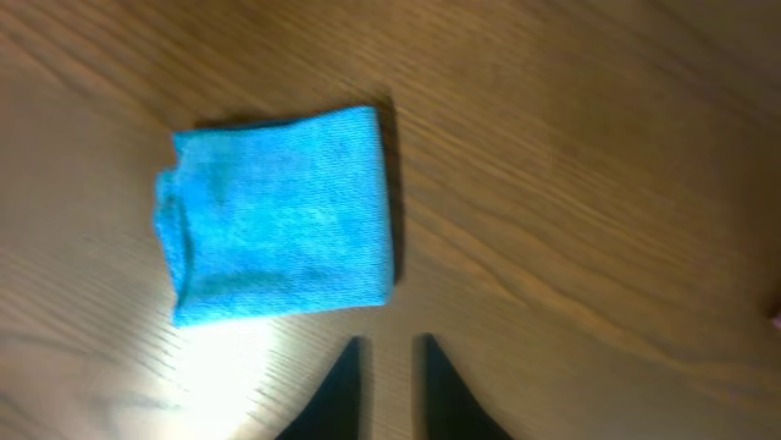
### Is the blue cloth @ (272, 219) beyond where the jaws end up after a 28cm advance along their pointing direction? Write 1 for yes and 0 for no.
0

